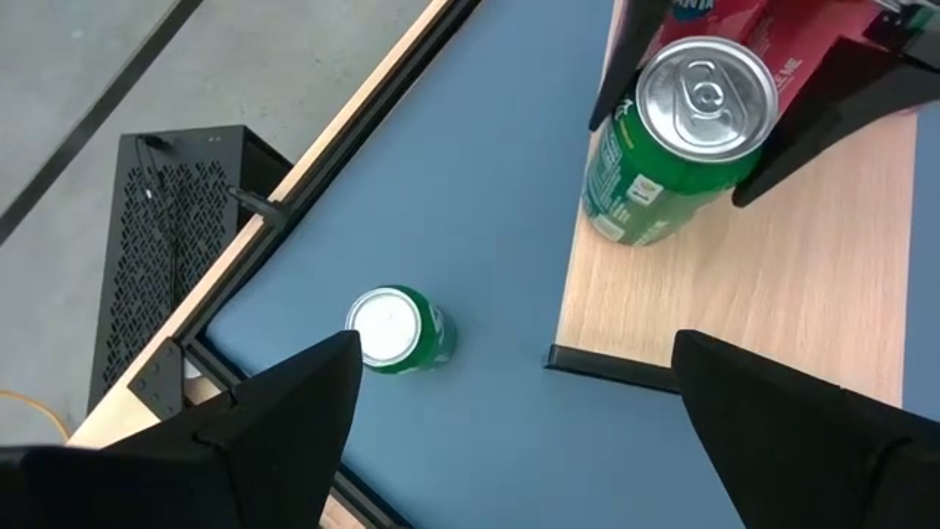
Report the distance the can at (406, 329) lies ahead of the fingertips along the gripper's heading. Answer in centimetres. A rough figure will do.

about 22 cm

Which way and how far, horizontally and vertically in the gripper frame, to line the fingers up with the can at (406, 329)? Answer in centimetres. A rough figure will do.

6 cm to the left and 10 cm down

